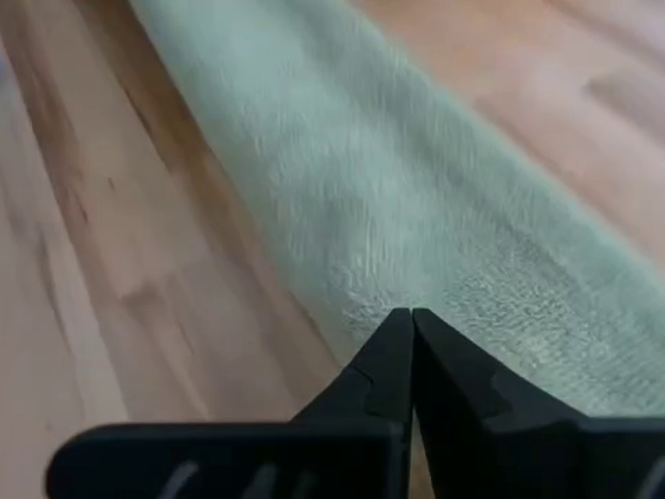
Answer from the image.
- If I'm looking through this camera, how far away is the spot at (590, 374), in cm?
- 13.1 cm
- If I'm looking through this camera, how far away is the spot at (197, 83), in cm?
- 22.8 cm
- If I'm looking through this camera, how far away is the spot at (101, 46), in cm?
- 26.0 cm
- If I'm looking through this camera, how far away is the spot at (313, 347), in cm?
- 14.8 cm
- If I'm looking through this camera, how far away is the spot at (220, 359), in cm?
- 14.9 cm
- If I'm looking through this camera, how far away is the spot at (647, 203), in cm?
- 16.5 cm
